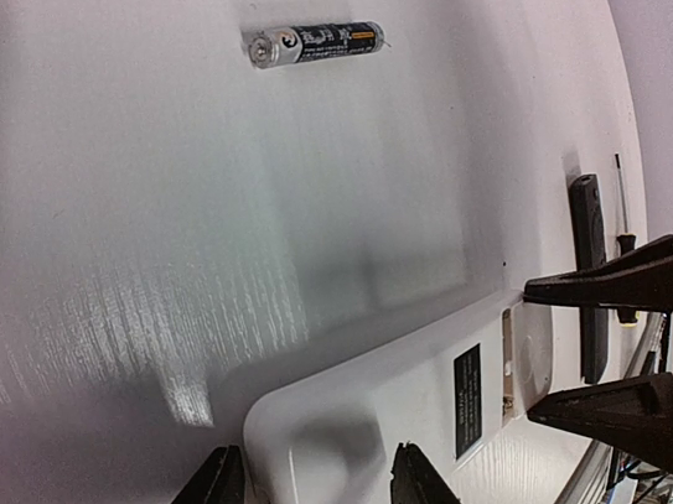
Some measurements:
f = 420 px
Query: farther from camera: the surface at (73, 304) or the surface at (517, 156)?
Result: The surface at (517, 156).
Query: farther from camera: the surface at (110, 232) or the surface at (270, 135)?
Result: The surface at (270, 135).
Query: farther from camera: the surface at (348, 467) or the surface at (521, 307)?
Result: The surface at (521, 307).
Query: Can you measure the surface at (229, 466) to the surface at (270, 135)?
Result: Approximately 3.1 inches.
